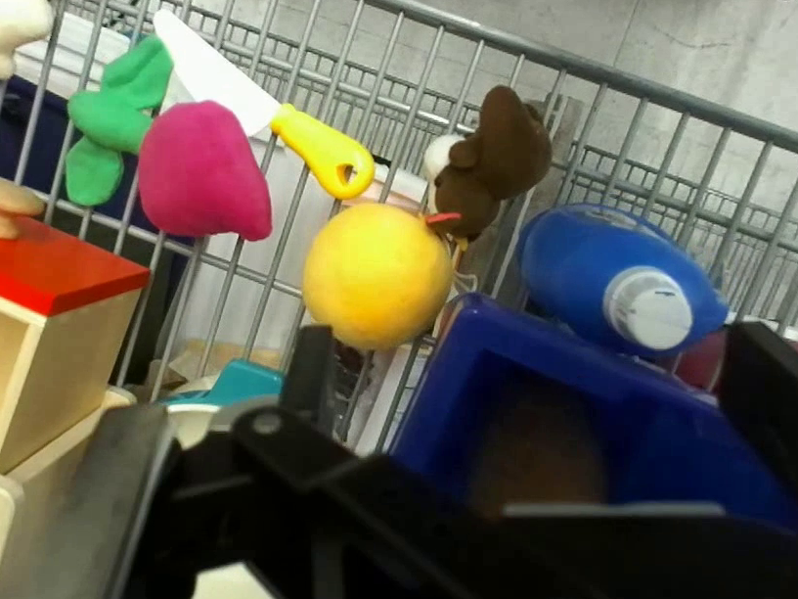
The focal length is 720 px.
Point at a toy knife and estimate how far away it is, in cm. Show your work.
Pixel: (321, 153)
Edges: (169, 53), (364, 189)
Apparent span = sqrt((364 - 169)^2 + (189 - 53)^2) = 238 px
Real span: about 11.5 cm
Distance = focal length * real span / apparent span = 720 * 11.5 / 238 = 34.8 cm
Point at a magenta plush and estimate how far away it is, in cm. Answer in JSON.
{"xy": [201, 167], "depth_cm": 31.4}
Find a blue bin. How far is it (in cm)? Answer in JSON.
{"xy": [527, 329], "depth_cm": 21.9}
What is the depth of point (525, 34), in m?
1.032
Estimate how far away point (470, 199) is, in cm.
30.9
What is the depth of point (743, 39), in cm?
100.6
